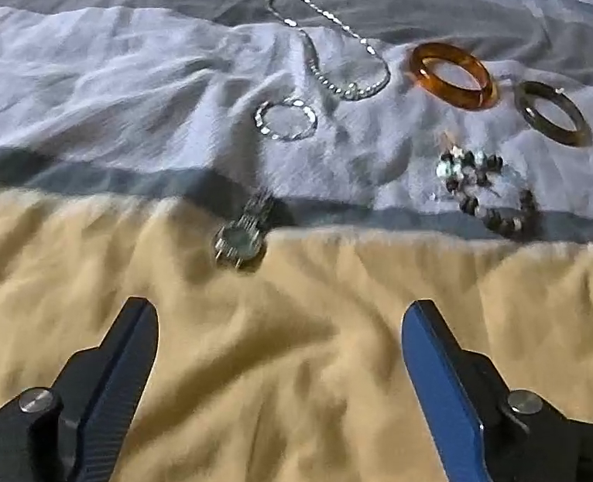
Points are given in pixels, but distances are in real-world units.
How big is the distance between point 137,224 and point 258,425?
0.12 m

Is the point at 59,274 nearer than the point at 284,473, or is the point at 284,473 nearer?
the point at 284,473

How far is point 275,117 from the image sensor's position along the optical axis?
306 mm

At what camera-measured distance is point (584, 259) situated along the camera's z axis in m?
0.28

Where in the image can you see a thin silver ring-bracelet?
(286,121)

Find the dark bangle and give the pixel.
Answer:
(553, 114)

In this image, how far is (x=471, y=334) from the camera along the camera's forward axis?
0.24 meters

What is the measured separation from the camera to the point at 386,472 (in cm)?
19.2

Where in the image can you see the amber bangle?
(452, 75)

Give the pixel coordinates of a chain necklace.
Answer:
[332, 52]

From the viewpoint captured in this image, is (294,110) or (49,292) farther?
(294,110)

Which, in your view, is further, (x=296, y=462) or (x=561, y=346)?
(x=561, y=346)

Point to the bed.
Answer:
[36, 59]

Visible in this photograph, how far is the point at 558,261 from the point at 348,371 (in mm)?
161

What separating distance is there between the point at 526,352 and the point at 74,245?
0.24 meters

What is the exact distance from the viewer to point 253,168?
0.28 meters

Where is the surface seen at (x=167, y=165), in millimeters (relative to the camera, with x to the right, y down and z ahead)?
(-74, -42, 265)

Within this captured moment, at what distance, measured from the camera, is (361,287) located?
0.796 ft

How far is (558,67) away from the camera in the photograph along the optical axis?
0.42 meters

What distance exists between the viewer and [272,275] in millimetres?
241

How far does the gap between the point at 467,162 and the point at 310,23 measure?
0.615 feet

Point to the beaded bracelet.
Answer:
(487, 191)

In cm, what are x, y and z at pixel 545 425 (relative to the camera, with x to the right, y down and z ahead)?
(4.2, 3.2, 6.9)
